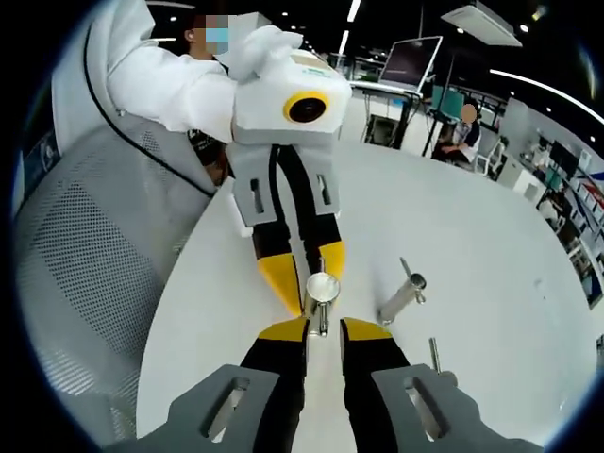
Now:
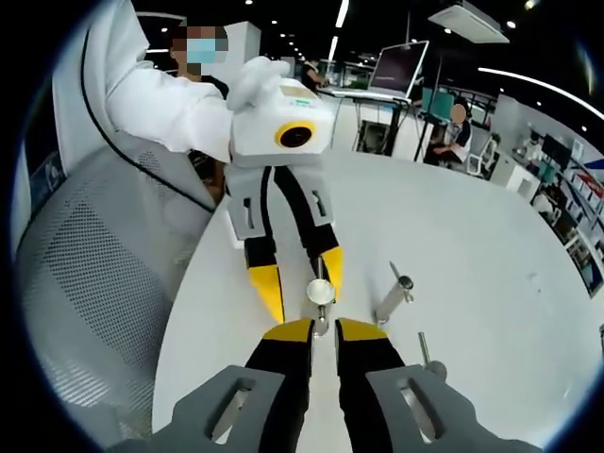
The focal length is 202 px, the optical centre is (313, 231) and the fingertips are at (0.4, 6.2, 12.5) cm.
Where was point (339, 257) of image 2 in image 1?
[340, 252]
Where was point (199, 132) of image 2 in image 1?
[199, 109]
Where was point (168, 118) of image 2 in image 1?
[167, 95]
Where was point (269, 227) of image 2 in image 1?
[281, 212]
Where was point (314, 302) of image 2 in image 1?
[314, 298]
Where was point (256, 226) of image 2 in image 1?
[266, 210]
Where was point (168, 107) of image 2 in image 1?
[168, 84]
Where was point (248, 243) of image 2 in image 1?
[258, 230]
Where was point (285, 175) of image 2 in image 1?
[289, 155]
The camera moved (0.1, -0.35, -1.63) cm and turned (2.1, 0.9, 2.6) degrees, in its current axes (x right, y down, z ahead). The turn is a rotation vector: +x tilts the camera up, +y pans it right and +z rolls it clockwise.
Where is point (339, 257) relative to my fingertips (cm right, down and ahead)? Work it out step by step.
In image 1: (340, 252)
Lens distortion: small
With the camera's turn undone = (340, 252) rotated by (-2.1, -0.9, -2.6) degrees = (338, 258)
Parallax in x = 338 - 339 = -1 px, too small to triangulate
Depth by eye: about 16.9 cm
Right of the camera = (x - centre x) * depth / focal length = (339 - 313) * 16.9 / 202 = 2.2 cm
Down from the camera = (y - centre y) * depth / focal length = (257 - 231) * 16.9 / 202 = 2.2 cm
From the fingertips = (right, down, depth) - fingertips = (2.2, 2.2, 16.9) - (0.4, 6.2, 12.5) = (1.8, -4.0, 4.4) cm
Would the fingertips close on that exact spot? no
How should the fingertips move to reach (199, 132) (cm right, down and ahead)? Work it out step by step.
In image 1: (199, 109)
Lens distortion: too large to triangulate
Depth by eye: about 16.6 cm
Right of the camera: about -11.9 cm
Down from the camera: about -10.3 cm
From the fingertips = (right, down, depth) - fingertips = (-11.9, -10.3, 16.6) - (0.4, 6.2, 12.5) = (-12.3, -16.5, 4.1) cm
Would the fingertips close on that exact spot? no
